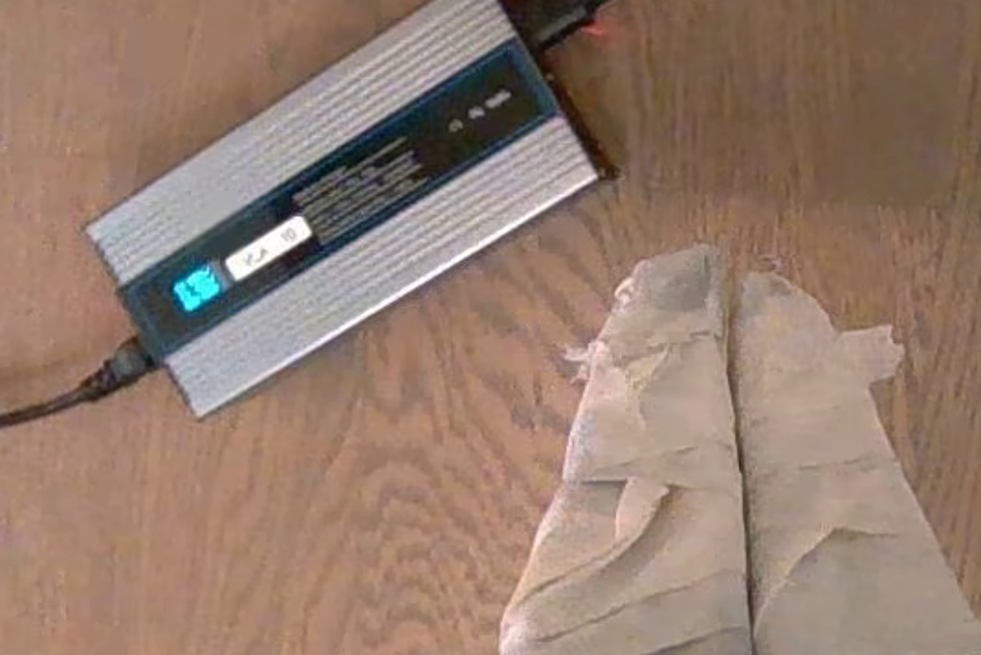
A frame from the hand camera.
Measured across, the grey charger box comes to 102 mm.
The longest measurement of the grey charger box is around 218 mm.
